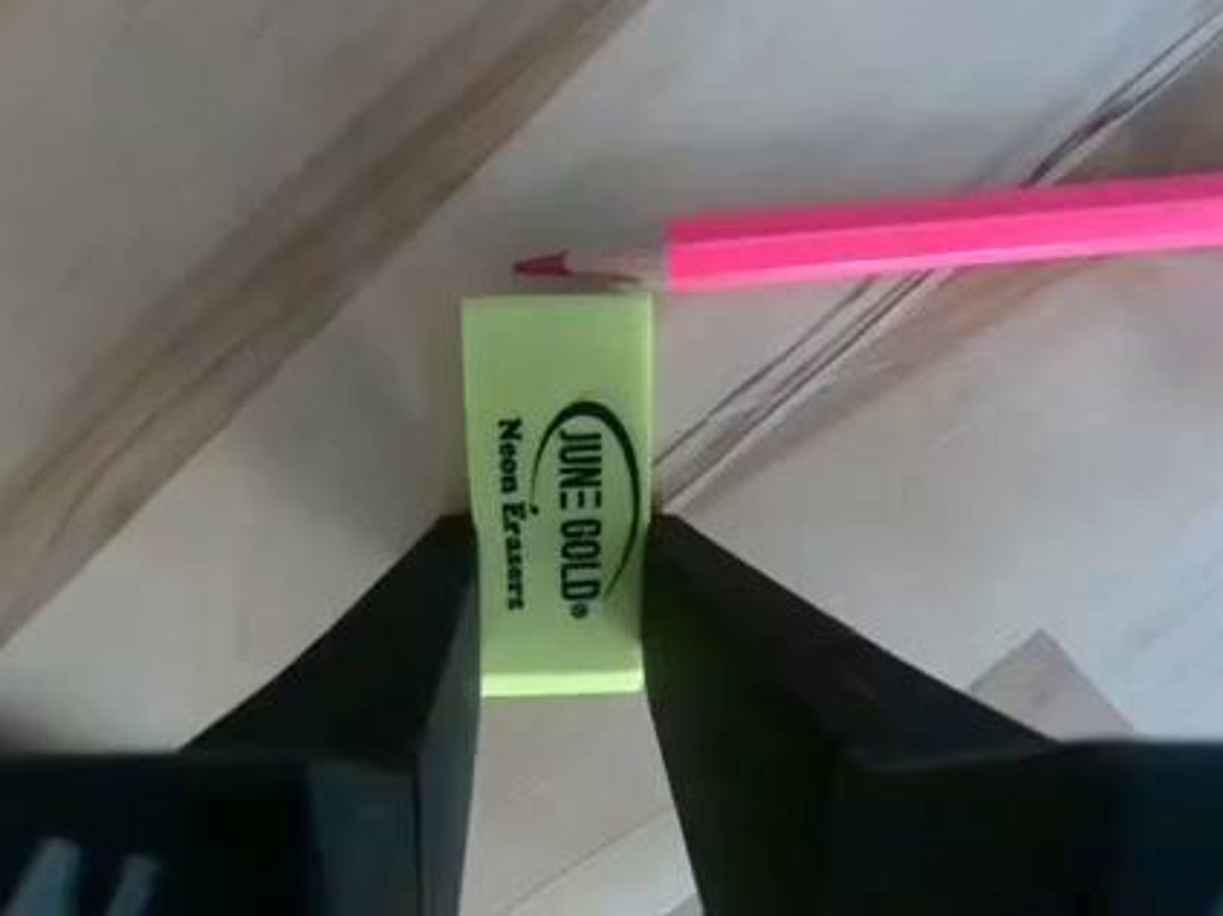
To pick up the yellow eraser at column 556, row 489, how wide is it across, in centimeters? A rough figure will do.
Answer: 2 cm.
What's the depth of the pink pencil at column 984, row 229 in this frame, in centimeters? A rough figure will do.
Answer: 9 cm.
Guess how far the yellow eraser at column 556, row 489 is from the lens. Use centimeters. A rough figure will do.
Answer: 10 cm.
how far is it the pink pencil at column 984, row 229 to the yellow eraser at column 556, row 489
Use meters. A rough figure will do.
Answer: 0.05 m.
